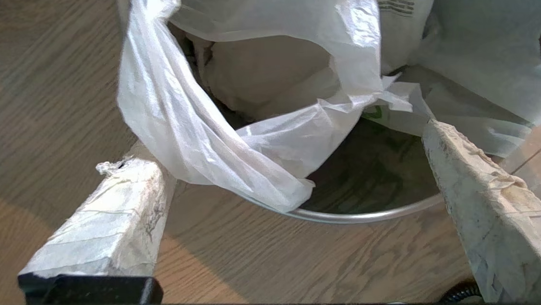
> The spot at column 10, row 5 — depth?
38 cm
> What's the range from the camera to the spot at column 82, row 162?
45 cm
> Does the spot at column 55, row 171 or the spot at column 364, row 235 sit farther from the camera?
the spot at column 364, row 235
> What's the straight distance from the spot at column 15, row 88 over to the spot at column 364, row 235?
58 cm
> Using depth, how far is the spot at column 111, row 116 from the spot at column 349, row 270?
49 cm
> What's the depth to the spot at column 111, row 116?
44 cm
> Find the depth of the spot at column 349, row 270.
59 cm
